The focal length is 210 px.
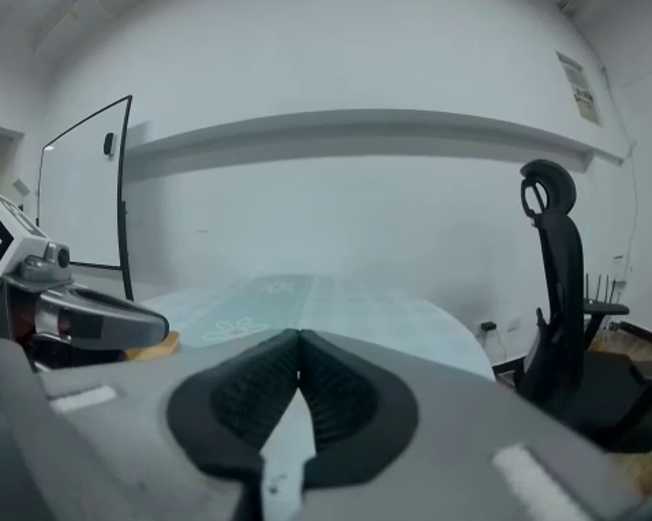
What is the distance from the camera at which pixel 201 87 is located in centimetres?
69.6

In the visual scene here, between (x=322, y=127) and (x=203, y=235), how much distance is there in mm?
850

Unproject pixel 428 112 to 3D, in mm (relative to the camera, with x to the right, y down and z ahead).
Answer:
(488, -644, 747)

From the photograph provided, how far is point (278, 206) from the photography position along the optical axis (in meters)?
0.966

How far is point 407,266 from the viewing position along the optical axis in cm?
101.9

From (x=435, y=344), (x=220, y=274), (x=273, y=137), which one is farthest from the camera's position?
(x=220, y=274)

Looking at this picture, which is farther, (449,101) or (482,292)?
(482,292)

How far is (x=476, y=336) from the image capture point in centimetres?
107.8

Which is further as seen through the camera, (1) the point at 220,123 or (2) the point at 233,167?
(2) the point at 233,167

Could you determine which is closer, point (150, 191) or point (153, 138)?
point (153, 138)

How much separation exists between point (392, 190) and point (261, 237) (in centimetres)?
69.2

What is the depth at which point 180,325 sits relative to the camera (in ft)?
1.585

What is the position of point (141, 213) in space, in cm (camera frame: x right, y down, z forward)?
(-114.2, -25.6, 95.8)

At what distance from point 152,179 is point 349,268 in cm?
127.3

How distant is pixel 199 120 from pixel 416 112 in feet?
3.369

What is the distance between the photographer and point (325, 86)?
2.336ft

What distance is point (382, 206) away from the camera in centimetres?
96.5

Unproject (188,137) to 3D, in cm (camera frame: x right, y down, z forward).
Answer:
(-69.7, -61.8, 79.1)

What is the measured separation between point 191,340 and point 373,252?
2.720 ft

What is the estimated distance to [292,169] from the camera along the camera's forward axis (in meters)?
0.932

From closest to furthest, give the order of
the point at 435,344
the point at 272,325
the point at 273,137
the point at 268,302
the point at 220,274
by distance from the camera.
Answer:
the point at 435,344 → the point at 272,325 → the point at 268,302 → the point at 273,137 → the point at 220,274

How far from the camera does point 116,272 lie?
3.374 feet

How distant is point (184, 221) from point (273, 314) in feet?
2.689
